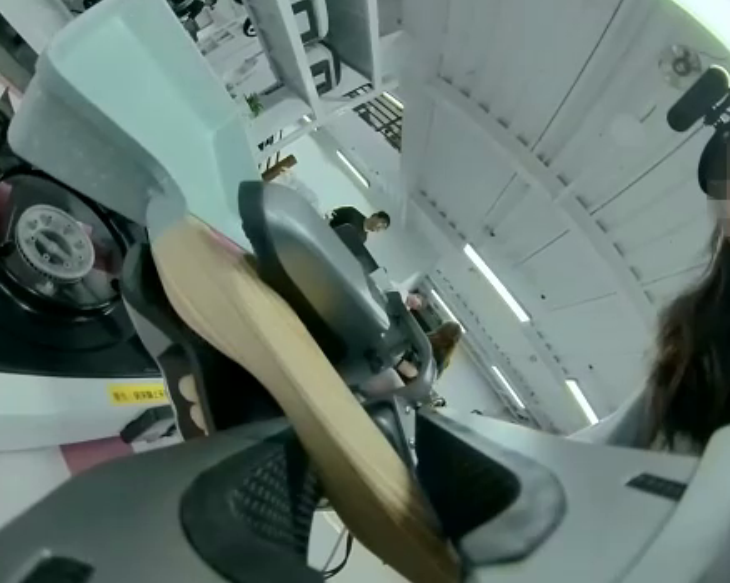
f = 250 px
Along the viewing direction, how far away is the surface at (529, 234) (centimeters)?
Approx. 235.4 cm.
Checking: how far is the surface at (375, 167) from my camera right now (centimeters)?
Approx. 425.4 cm.
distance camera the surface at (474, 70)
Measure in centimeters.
Approx. 160.8 cm.
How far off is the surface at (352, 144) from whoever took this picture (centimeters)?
Approx. 439.0 cm.
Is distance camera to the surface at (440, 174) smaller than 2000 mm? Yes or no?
No.
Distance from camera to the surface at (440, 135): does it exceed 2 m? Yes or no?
Yes.
